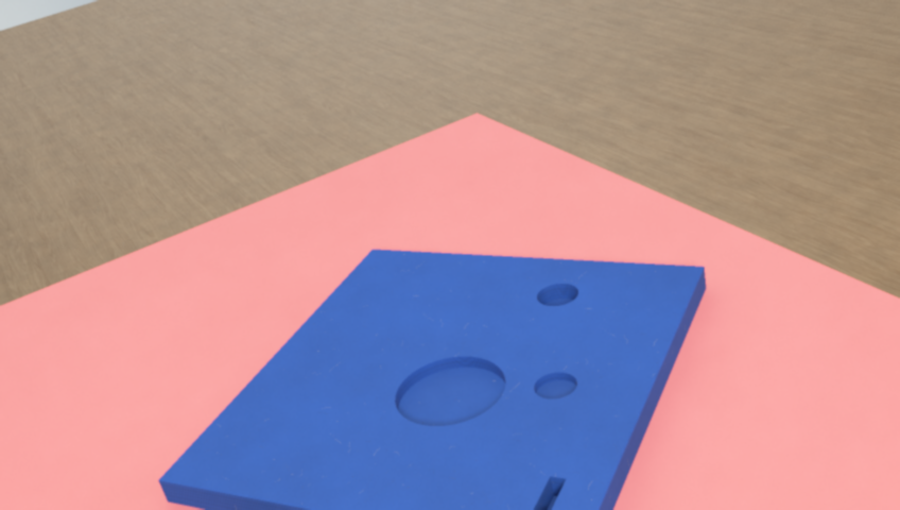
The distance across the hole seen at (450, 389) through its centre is 0.04 m.
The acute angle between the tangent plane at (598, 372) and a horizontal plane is 0 degrees.
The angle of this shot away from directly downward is 62 degrees.
